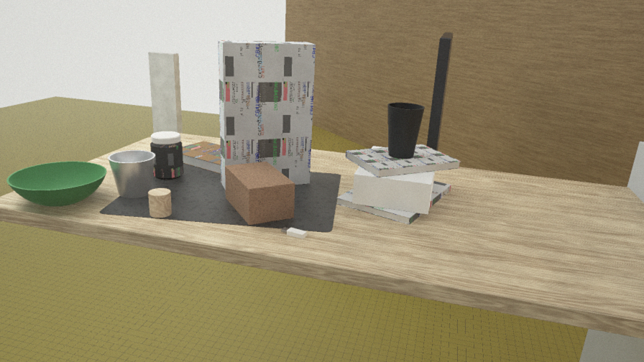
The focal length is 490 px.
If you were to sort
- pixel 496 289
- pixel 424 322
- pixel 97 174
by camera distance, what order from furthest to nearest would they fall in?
1. pixel 424 322
2. pixel 97 174
3. pixel 496 289

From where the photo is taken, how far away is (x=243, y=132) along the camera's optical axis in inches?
39.73

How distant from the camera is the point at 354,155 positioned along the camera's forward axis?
100.9cm

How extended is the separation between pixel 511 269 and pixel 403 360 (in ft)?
4.205

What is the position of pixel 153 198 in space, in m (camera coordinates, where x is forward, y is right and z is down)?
(0.883, -0.302, 0.032)

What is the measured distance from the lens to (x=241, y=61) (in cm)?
96.0

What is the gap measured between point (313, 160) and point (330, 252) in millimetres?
499

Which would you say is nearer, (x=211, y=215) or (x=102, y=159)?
(x=211, y=215)

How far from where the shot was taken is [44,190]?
864mm

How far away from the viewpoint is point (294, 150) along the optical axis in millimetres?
1063

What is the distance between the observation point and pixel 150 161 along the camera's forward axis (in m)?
0.967

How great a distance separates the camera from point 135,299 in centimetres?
222.8

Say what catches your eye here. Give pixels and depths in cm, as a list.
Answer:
- USB stick (295, 233): 84.6 cm
- box (267, 105): 100.8 cm
- cup (132, 174): 95.1 cm
- jar (167, 155): 105.9 cm

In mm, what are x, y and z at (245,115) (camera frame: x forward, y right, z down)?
(999, -155, -133)

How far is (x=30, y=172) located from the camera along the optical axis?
38.24 inches

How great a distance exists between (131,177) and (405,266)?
0.549m

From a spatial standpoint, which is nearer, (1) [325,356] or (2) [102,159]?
(2) [102,159]

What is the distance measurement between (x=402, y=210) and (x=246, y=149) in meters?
0.341
